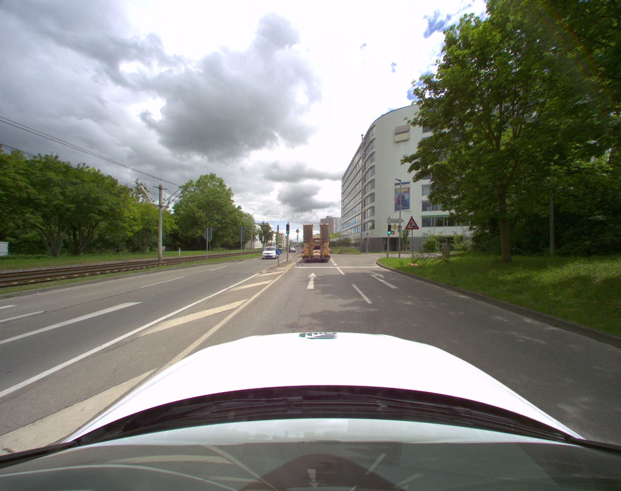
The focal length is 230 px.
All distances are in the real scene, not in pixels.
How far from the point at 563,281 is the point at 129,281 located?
1568cm

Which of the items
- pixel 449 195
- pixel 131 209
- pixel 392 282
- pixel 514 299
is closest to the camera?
pixel 514 299

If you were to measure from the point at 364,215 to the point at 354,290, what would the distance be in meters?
58.5

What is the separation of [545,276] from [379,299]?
190 inches

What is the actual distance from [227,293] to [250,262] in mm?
15451

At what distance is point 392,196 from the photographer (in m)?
51.7

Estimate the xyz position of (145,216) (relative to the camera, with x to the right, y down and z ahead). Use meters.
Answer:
(-20.11, -3.18, 27.54)

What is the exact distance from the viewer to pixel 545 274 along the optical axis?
22.7 ft

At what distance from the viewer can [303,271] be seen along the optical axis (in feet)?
44.7

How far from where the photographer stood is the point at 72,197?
1872cm

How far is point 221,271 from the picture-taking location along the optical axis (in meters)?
14.4

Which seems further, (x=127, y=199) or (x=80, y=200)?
(x=127, y=199)

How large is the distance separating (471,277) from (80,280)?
15.7 m

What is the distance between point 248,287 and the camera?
28.8 ft

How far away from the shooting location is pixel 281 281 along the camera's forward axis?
9947 mm

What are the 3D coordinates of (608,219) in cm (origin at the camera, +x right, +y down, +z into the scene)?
(1566, -131, 1238)

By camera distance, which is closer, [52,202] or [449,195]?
[449,195]

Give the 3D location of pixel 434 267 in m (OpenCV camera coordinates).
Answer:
(6.07, 1.15, 11.80)

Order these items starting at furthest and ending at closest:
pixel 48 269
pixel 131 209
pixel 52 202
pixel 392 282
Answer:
pixel 131 209 > pixel 52 202 > pixel 48 269 > pixel 392 282

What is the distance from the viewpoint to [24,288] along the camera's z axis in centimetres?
829

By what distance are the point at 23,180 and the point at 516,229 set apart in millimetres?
36125

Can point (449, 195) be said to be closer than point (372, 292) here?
No

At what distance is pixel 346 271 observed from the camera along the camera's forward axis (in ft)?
46.0
